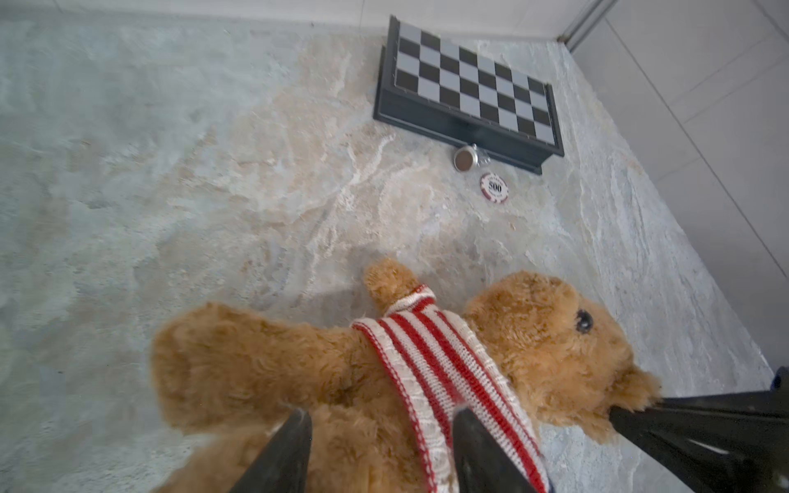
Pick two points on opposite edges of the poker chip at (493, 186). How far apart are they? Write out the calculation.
True span ≈ 4.2 cm
Edge pixels: (482, 175), (506, 199)
Span in pixels = √((506 − 482)² + (199 − 175)²) = 34 px
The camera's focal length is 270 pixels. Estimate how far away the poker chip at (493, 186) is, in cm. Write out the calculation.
Depth = focal length × true span / span in pixels = 270 × 4.2 / 34 = 33.4 cm
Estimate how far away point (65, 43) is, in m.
0.255
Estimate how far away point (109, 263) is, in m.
0.210
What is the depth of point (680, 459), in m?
0.163
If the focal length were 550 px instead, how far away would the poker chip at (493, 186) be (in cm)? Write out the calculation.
Depth = focal length × true span / span in pixels = 550 × 4.2 / 34 = 67.9 cm
